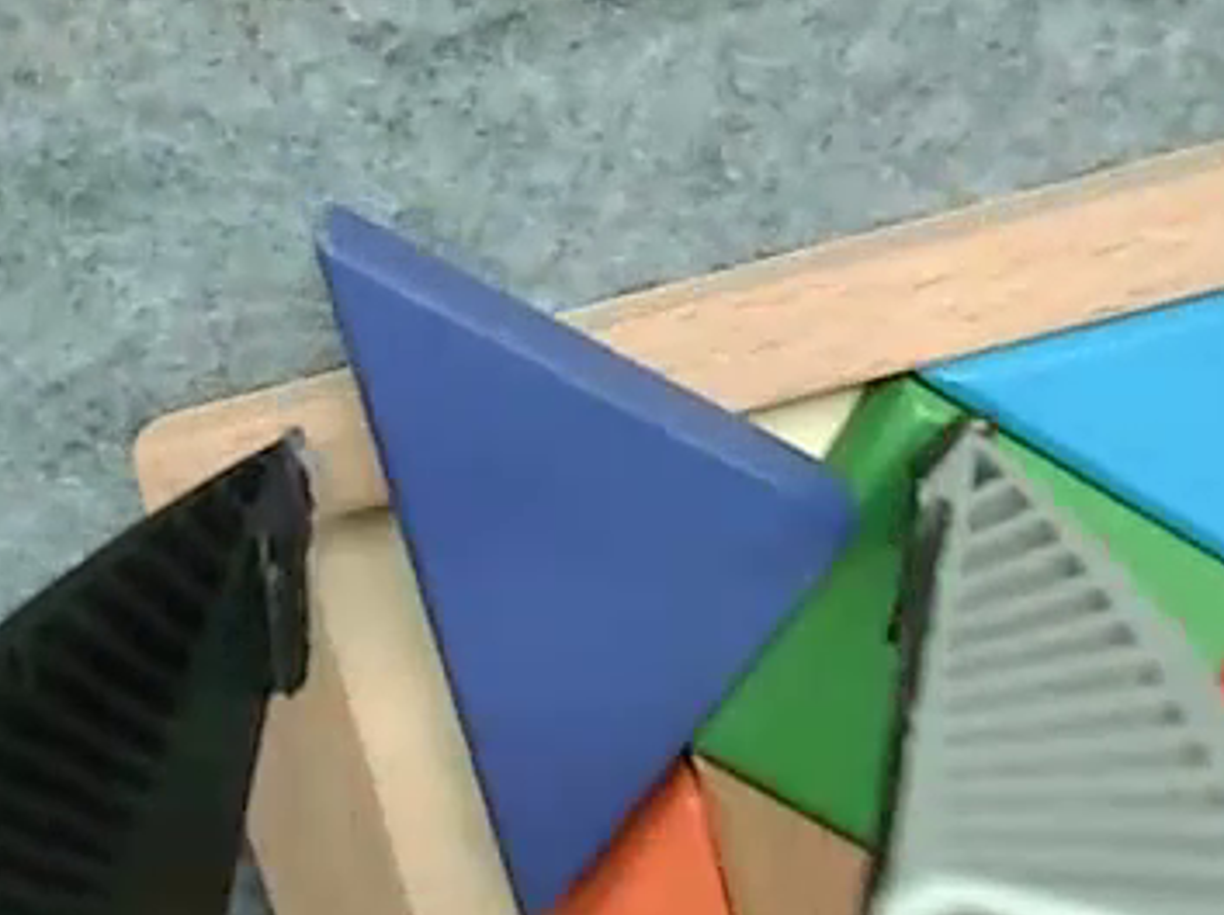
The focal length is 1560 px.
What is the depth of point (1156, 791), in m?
0.08
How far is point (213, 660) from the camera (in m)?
0.11
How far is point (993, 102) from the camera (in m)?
0.13
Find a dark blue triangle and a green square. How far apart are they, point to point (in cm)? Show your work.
Dark blue triangle: pixel (615, 535), depth ≈ 12.2 cm
Green square: pixel (809, 722), depth ≈ 12.8 cm
Gap across the image ≈ 2.3 cm
Depth gap = 12.8 - 12.2 = 0.6 cm
Total distance = sqrt(gap across the image^2 + depth gap^2) = sqrt(2.3^2 + 0.6^2) = 2.4 cm
